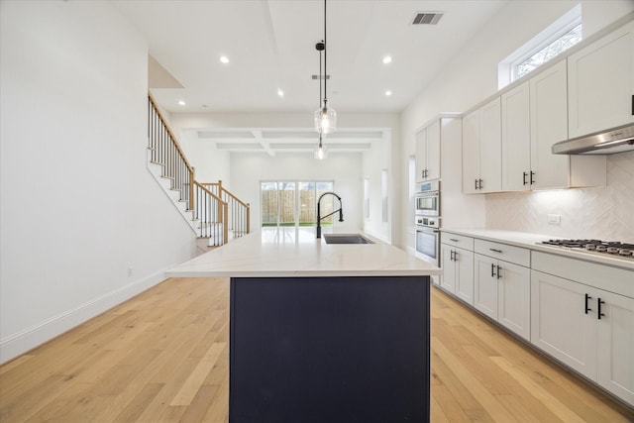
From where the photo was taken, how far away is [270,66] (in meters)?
4.78

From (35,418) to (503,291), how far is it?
11.3ft

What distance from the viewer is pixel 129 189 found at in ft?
11.6

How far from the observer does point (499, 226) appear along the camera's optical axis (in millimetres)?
3436

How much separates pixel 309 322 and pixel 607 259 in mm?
1758

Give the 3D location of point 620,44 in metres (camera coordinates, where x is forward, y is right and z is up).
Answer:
(1.80, 1.93, 1.07)

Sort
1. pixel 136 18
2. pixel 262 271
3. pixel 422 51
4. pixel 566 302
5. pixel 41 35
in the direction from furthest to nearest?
pixel 422 51 > pixel 136 18 > pixel 41 35 > pixel 566 302 > pixel 262 271

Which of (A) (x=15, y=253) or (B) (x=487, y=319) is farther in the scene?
(B) (x=487, y=319)

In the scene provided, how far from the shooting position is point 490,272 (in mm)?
2715

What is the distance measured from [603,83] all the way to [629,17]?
14.6 inches

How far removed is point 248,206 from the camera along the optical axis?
25.8ft

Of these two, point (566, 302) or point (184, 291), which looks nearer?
point (566, 302)

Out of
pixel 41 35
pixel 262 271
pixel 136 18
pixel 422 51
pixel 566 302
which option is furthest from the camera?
pixel 422 51

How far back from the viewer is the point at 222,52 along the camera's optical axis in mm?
4352

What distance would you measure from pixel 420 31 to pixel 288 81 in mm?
2319

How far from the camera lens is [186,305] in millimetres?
3428

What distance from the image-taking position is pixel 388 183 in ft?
23.6

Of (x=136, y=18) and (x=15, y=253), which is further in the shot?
(x=136, y=18)

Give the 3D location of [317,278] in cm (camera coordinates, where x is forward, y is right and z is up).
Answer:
(145, 0, -35)

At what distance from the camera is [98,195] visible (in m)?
3.04

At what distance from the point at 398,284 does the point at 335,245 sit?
0.78 metres

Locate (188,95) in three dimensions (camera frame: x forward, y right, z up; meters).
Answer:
(5.93, -2.70, 2.44)

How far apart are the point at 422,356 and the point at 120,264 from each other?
11.5 feet
